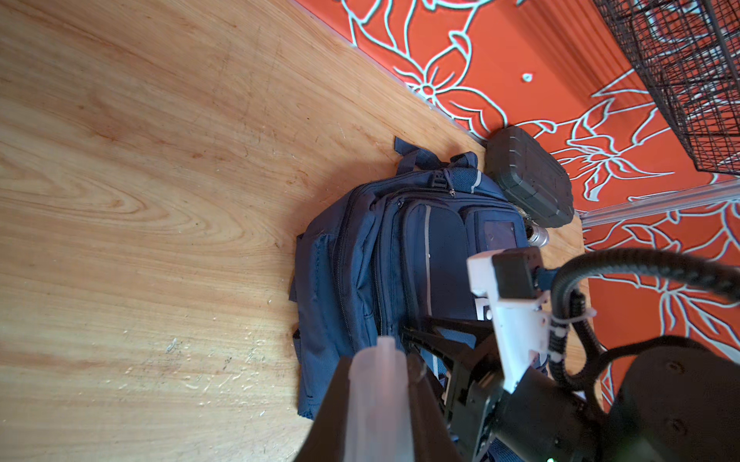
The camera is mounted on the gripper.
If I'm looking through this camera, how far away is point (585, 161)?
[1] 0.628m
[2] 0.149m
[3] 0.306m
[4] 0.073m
1
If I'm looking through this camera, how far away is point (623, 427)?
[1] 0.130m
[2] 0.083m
1
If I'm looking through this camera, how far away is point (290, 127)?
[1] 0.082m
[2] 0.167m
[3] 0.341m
3
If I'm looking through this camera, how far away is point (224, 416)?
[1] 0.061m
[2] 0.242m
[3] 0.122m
2
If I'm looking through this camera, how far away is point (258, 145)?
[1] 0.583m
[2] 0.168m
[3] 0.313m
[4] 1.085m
3
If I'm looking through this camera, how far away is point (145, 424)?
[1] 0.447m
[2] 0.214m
2
